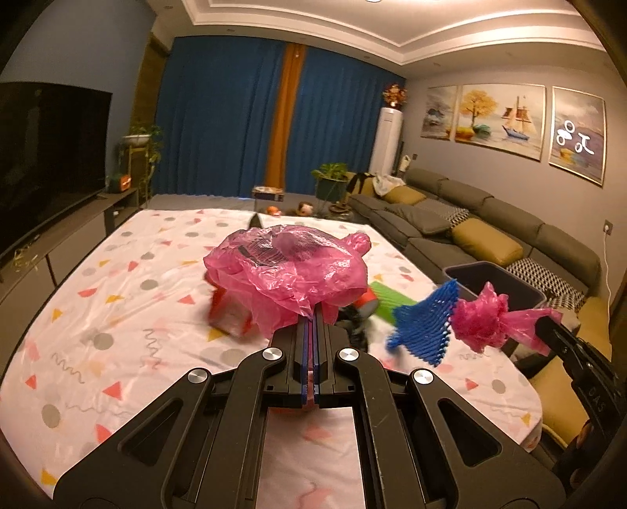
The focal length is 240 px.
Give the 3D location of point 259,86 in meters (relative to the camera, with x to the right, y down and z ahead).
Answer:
(-0.697, -2.192, 2.625)

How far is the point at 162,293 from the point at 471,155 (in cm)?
283.9

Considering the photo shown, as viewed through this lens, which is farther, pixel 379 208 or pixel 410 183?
pixel 410 183

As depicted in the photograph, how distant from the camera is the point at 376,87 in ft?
9.702

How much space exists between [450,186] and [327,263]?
8.554ft

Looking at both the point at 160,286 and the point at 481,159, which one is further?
the point at 481,159

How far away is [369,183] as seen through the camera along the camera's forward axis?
285.1 centimetres

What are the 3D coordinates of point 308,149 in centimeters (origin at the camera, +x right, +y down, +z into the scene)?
(-3.8, -140.0, 318.0)

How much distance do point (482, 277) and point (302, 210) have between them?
3.803 ft

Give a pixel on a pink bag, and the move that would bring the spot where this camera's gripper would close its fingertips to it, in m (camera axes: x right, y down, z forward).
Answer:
[288, 270], offset (-0.011, -0.023, -0.007)

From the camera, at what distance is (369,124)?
3212mm

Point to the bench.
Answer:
[98, 298]

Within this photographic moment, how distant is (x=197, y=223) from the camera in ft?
1.910

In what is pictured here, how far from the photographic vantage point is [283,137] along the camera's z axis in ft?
9.858

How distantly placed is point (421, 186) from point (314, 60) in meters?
2.321

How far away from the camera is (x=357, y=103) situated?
303.7 cm

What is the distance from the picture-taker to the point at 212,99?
2.540 meters

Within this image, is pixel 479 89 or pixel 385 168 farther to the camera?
pixel 385 168

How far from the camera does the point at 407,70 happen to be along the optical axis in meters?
2.609
